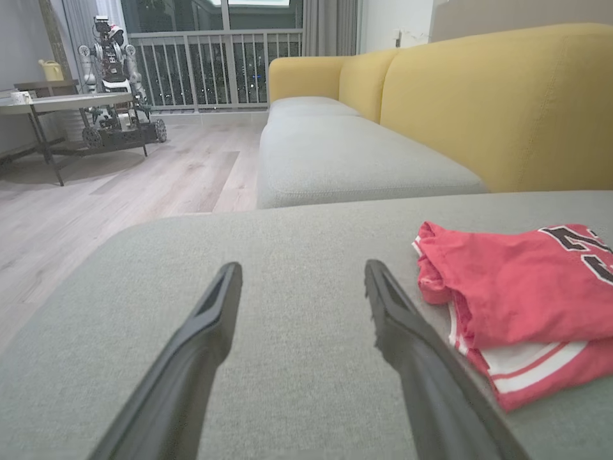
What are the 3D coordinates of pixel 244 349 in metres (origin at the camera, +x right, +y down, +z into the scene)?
(-0.051, 0.098, 0.251)

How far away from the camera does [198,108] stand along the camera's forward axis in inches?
153.75

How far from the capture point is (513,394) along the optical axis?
20.8 cm

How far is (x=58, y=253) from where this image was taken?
1122 mm

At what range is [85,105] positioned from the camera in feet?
5.91

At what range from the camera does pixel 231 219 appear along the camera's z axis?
493 millimetres

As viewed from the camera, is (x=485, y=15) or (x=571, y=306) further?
(x=485, y=15)

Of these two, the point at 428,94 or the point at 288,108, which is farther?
the point at 288,108

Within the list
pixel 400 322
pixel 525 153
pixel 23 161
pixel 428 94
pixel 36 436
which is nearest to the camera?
pixel 400 322

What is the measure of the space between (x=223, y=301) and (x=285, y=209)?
0.45 m

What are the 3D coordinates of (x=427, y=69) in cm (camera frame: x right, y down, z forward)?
(44.2, -58.5, 115.7)

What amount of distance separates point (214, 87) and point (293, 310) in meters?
4.11

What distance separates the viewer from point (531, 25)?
41.34 inches

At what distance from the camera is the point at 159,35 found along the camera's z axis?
11.569 ft

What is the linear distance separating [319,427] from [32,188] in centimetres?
231.0

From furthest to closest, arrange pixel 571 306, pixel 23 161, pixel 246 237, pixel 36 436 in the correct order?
pixel 23 161 → pixel 246 237 → pixel 571 306 → pixel 36 436

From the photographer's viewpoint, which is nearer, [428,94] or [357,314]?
[357,314]

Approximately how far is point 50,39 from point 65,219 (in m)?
2.45

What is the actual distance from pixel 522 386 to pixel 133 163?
8.315 ft

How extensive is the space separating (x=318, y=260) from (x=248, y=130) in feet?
10.64

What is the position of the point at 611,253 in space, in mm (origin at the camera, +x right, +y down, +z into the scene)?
(302, 23, 300)

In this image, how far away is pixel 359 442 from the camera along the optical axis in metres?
0.20

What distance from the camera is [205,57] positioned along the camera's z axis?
366.6 cm
